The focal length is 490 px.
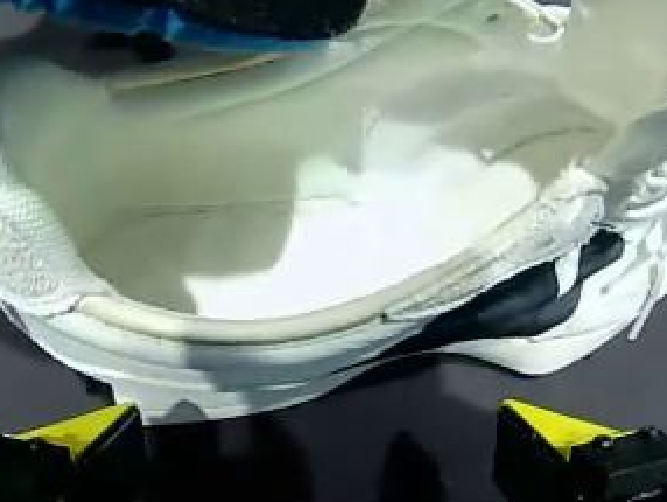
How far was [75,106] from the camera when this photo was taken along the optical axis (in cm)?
9.1

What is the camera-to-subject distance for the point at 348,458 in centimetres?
16.7

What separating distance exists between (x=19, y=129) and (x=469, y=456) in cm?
17.6

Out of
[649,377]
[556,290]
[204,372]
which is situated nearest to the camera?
[204,372]

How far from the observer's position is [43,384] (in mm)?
161

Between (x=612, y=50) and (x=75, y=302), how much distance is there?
14.5 cm

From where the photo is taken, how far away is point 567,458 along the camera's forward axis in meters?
0.08

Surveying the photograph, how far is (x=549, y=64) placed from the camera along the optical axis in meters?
0.13

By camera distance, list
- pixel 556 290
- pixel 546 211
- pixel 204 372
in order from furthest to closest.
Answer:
pixel 556 290 → pixel 204 372 → pixel 546 211

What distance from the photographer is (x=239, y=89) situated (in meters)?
0.12

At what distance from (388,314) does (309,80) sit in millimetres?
67

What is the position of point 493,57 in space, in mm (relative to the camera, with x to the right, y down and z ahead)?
(47, -56, 131)

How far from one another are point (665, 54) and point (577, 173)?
0.194ft

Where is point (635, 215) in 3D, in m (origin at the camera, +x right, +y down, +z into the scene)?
(0.078, -0.008, 0.111)

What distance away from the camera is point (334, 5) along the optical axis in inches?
2.79

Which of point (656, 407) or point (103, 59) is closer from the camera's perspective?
point (656, 407)

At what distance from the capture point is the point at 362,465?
16.6 centimetres

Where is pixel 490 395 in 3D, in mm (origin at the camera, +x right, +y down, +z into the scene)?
(61, 57, 181)

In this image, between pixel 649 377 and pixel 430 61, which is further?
pixel 649 377

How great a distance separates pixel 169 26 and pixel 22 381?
0.17 meters

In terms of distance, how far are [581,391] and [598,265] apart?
7.6 centimetres

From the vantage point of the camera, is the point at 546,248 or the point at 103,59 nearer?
the point at 546,248

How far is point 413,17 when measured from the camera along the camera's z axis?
4.39 inches
